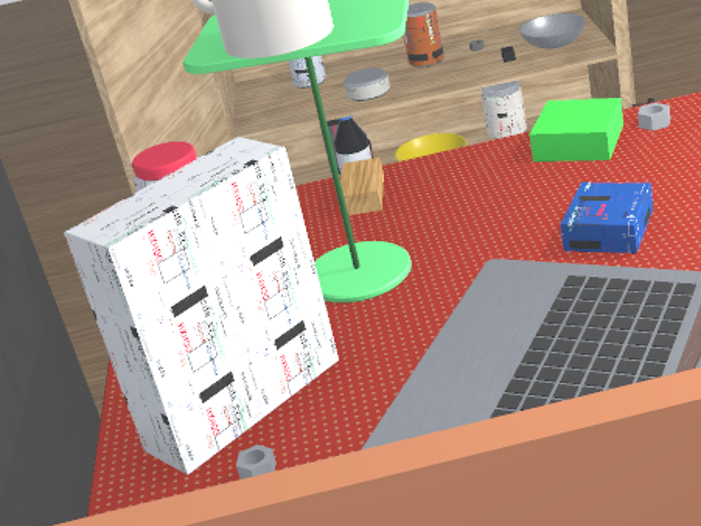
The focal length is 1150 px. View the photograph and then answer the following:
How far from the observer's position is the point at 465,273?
106.5 cm

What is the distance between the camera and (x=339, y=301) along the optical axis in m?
1.062

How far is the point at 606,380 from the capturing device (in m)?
0.861

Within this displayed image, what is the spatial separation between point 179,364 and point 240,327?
0.060 meters

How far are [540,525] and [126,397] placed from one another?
489 mm

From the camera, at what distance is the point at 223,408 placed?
0.901 m

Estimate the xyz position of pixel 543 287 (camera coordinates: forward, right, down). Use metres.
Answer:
(0.994, 0.168, 0.021)

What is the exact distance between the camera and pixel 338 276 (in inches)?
43.04

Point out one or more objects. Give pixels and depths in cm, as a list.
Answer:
- nut (653, 115): 123.7 cm
- box (577, 129): 120.5 cm
- block (362, 185): 121.9 cm

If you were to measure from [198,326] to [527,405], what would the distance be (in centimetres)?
25.3

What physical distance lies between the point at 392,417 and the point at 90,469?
22.86 inches

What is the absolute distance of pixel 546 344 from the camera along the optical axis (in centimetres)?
91.8

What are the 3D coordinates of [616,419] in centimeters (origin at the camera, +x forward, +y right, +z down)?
(45.9, 10.7, 6.3)

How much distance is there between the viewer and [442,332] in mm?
966

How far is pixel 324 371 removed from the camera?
0.973m
